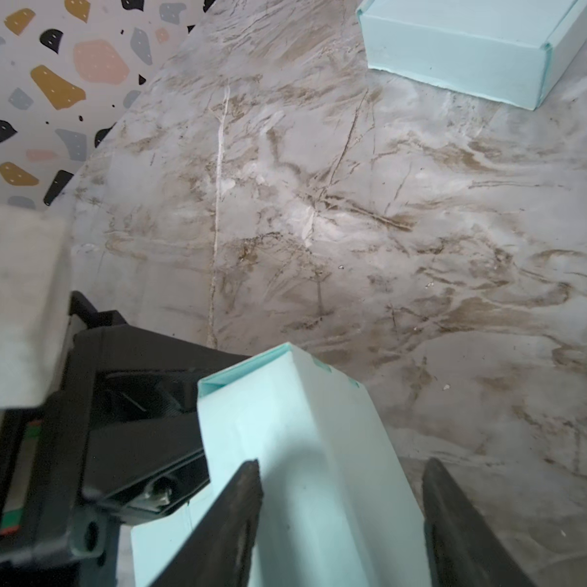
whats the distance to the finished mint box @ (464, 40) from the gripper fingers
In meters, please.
0.250 m
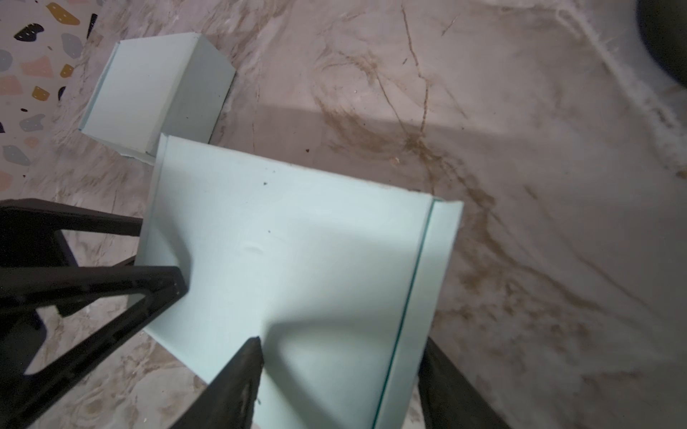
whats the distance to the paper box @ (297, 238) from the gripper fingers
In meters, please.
0.043 m
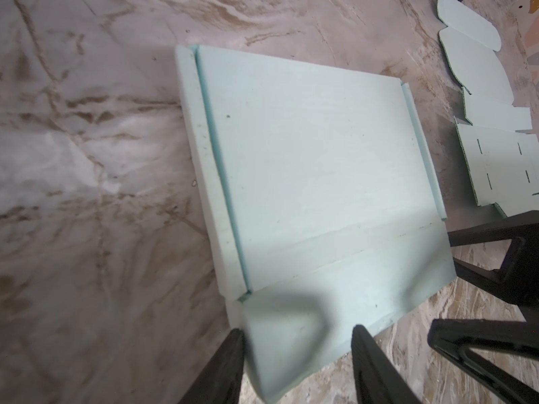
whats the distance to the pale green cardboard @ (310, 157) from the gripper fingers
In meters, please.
0.081 m
